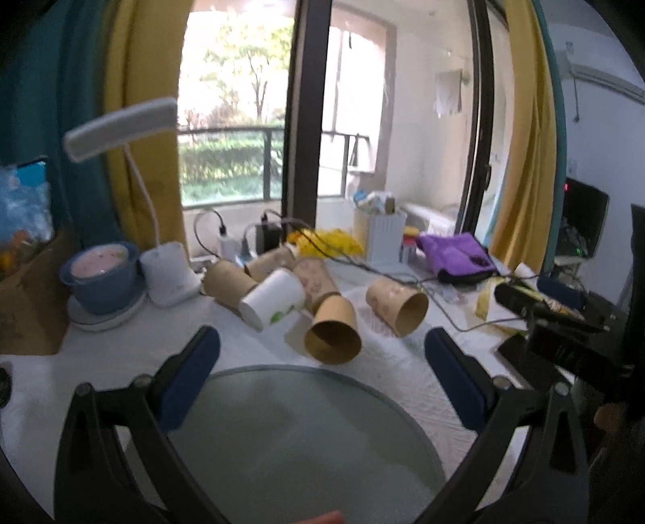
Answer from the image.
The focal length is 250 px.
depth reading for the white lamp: 15.0 inches.
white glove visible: No.
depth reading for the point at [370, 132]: 80.7 inches.
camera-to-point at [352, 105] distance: 75.5 inches.
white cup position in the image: [272, 302]
